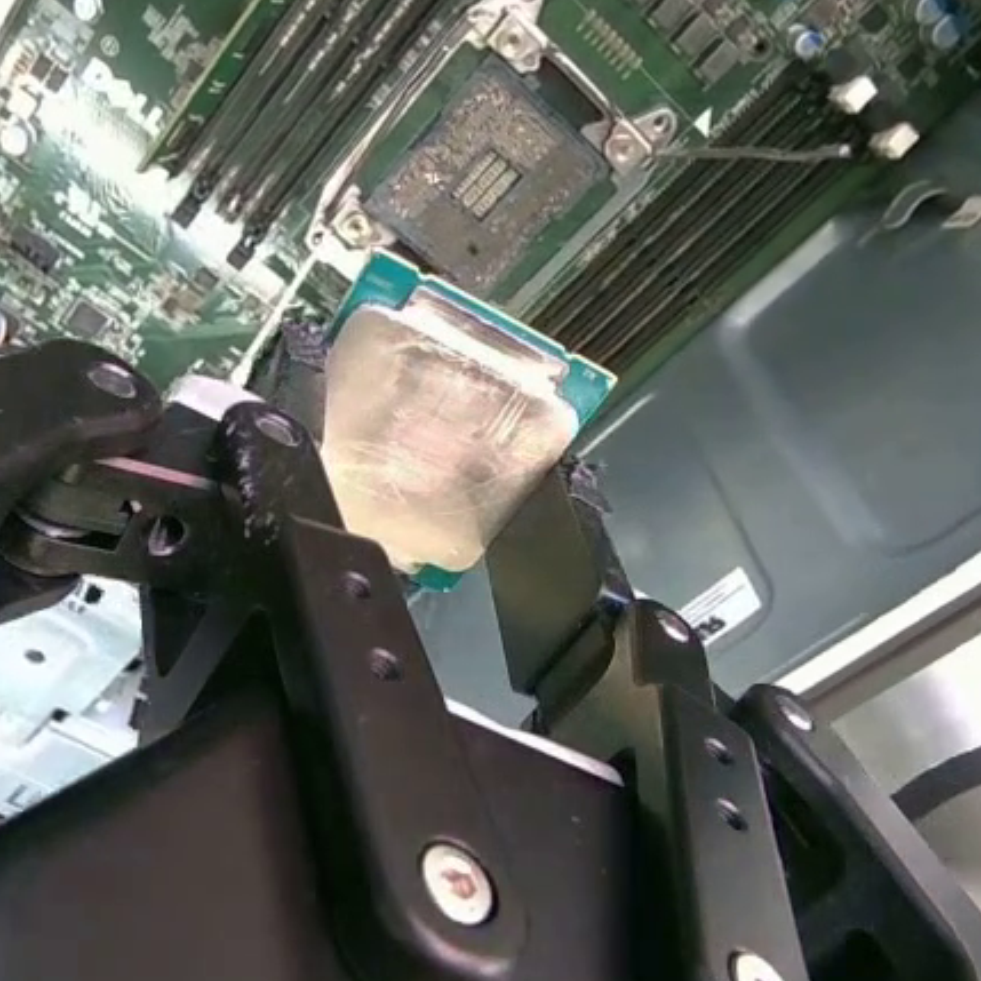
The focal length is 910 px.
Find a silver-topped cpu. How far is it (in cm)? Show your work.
Pixel: (447, 444)
Endpoints: (325, 368), (531, 488)
Size in pixels = √((531 − 325)² + (488 − 368)²) = 238 px
True size ≈ 4.0 cm
Distance from the camera = focal length × true size ÷ size in pixels = 910 × 4.0 ÷ 238 = 15.3 cm
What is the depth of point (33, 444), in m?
0.088
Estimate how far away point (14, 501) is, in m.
0.089
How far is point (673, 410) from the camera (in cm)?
30.1
